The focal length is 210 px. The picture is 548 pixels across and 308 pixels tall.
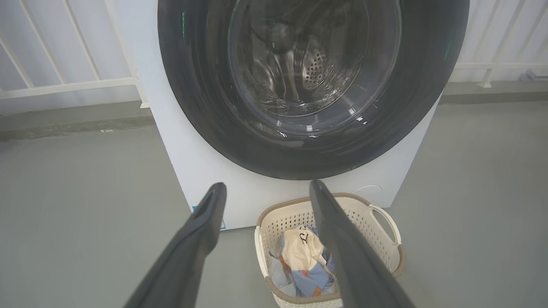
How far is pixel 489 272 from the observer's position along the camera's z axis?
0.47 m

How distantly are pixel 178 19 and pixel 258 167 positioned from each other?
0.881 ft

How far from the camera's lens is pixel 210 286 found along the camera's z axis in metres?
0.47

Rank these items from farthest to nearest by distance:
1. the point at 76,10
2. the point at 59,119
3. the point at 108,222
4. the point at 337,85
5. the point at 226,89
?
the point at 59,119 > the point at 76,10 > the point at 108,222 > the point at 337,85 > the point at 226,89

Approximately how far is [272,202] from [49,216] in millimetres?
703

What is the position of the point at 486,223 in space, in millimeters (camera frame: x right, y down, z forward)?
(596, 211, 574)

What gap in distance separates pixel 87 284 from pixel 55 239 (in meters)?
0.21

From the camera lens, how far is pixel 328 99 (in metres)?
0.45

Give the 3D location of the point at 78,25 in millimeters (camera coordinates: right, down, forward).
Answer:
(-773, -493, 810)

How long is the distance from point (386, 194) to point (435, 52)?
38.8 centimetres

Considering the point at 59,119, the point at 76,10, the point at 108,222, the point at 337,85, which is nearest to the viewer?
the point at 337,85

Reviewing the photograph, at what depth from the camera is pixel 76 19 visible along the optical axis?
79.9 cm

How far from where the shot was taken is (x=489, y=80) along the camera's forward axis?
3.835ft

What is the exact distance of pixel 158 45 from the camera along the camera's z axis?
0.31 m

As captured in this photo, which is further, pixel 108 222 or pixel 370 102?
pixel 108 222

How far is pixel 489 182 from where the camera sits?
2.296 feet

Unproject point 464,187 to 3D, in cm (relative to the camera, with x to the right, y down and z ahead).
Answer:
(63.1, 12.8, 68.8)

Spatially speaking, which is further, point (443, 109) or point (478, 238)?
point (443, 109)

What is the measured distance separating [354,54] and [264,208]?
0.40 m

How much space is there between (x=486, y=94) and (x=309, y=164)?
136.0cm

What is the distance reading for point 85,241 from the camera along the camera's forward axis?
1.848 ft

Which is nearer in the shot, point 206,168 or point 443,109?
point 206,168

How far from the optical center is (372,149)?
0.42m
